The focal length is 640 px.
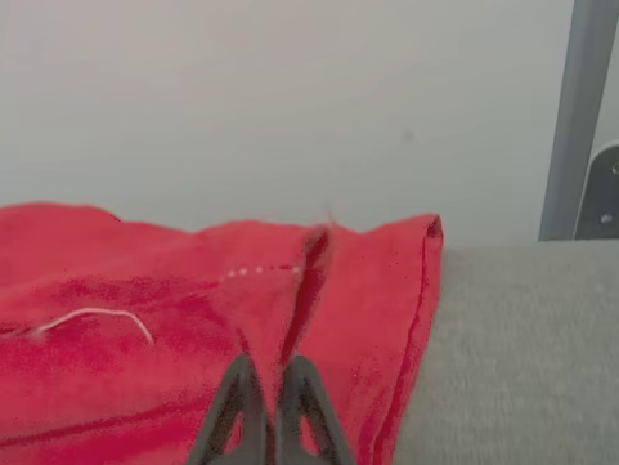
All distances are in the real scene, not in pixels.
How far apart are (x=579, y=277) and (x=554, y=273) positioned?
1.1 centimetres

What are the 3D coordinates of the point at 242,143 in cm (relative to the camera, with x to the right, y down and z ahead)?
(-5.3, -6.9, 49.9)

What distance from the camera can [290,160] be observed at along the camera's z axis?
1.663 feet

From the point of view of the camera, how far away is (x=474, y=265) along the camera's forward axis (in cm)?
30.8

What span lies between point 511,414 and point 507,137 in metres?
0.288

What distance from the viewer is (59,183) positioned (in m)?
0.531

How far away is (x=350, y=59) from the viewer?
1.469 feet

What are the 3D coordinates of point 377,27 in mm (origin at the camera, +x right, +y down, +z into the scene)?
(44, -135, 432)

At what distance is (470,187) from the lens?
1.684 ft

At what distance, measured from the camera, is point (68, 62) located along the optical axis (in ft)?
1.508

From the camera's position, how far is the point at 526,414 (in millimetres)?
238

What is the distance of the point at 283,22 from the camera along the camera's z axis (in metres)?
0.434

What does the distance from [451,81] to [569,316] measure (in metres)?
0.226

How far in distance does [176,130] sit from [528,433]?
35.4cm

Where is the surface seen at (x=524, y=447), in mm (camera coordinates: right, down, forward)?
(76, 76, 228)

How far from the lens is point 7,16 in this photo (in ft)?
1.440
